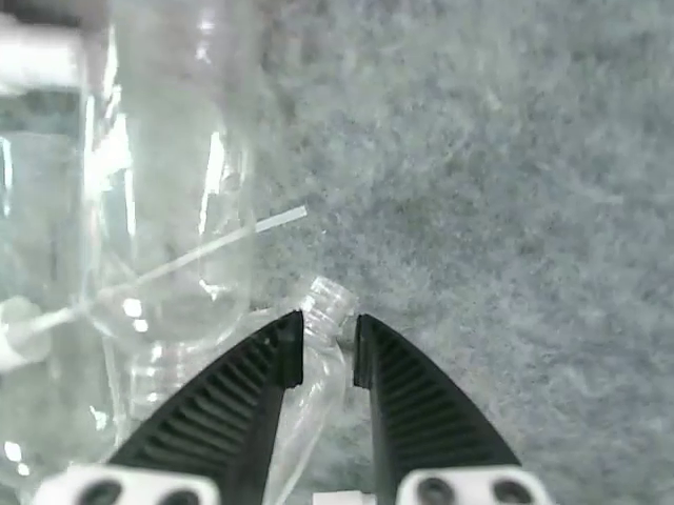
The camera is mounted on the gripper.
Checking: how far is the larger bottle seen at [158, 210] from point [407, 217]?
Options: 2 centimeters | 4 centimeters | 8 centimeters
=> 8 centimeters
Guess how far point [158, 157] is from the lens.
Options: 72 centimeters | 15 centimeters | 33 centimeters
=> 15 centimeters
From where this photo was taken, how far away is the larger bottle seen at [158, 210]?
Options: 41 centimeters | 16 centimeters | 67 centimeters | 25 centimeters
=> 16 centimeters
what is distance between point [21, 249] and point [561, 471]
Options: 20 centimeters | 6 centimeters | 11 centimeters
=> 20 centimeters
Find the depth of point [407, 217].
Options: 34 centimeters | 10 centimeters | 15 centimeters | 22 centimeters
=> 15 centimeters
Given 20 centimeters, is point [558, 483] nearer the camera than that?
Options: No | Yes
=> Yes
